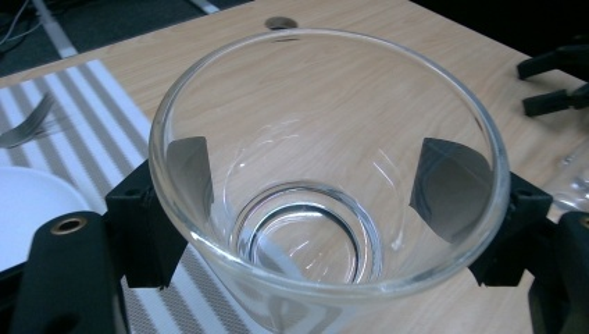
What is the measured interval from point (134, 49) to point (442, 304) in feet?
1.432

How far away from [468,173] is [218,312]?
0.184 meters

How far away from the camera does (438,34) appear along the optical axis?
475mm

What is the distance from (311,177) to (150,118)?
9.01 inches

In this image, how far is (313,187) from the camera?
160 mm

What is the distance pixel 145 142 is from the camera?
293mm

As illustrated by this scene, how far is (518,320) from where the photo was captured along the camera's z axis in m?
0.216

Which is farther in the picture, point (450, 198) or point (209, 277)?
point (209, 277)

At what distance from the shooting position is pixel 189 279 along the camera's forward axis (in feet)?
0.712

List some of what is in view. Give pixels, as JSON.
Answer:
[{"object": "glass", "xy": [327, 173]}]

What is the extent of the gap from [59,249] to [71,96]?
340 mm

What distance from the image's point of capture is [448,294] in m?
0.225

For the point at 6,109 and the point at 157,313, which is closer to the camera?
the point at 157,313

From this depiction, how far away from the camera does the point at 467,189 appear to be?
8.5 centimetres

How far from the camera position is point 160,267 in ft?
0.264

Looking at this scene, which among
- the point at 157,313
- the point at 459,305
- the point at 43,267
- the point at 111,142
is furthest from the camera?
the point at 111,142

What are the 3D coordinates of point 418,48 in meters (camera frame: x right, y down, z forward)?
(0.184, -0.176, 0.445)

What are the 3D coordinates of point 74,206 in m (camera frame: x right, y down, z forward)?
(-0.168, 0.030, 0.228)
